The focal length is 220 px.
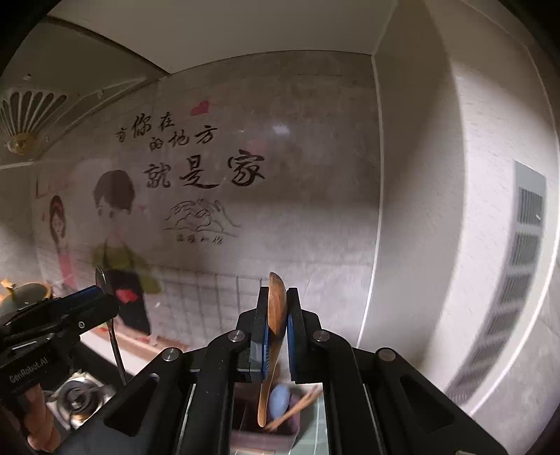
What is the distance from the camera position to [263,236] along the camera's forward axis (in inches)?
13.06

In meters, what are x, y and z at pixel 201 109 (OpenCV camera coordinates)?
(-0.130, -0.215, 0.296)

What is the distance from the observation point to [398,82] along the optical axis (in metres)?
0.178

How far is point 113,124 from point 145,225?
0.258 metres

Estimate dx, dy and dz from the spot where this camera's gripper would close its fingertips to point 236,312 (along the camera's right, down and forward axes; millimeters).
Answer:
(-80, 99, 246)

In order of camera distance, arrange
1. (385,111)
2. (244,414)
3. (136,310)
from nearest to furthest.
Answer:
(385,111), (244,414), (136,310)

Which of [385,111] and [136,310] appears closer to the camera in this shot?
[385,111]

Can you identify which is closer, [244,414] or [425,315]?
[425,315]

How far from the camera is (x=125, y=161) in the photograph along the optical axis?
339 mm

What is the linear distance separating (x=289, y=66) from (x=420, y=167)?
0.251 metres

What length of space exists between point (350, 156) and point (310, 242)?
141 millimetres

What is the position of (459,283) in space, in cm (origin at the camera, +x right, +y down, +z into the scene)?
(12.9, 3.2, 11.2)

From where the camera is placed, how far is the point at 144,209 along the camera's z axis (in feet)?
1.167

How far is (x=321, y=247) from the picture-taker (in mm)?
322

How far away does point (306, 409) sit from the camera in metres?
0.360

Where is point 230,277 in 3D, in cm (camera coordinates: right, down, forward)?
(-8.4, 6.6, 35.9)

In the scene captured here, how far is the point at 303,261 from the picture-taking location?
1.089 feet

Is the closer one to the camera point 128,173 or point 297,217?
point 297,217

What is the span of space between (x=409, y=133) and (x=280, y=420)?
0.454 m

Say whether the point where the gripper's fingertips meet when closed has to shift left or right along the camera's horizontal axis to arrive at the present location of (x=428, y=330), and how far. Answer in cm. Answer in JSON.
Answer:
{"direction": "right", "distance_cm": 12.2}

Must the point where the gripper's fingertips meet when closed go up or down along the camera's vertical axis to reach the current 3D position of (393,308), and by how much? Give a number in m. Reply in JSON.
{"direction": "down", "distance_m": 0.048}

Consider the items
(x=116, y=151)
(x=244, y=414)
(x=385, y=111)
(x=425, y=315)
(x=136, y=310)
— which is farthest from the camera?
(x=136, y=310)

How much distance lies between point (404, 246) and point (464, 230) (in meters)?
0.110

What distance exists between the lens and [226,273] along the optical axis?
0.358 metres

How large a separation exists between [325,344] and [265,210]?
267 mm

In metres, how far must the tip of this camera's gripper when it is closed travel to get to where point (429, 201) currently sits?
0.150

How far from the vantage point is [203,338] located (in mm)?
408
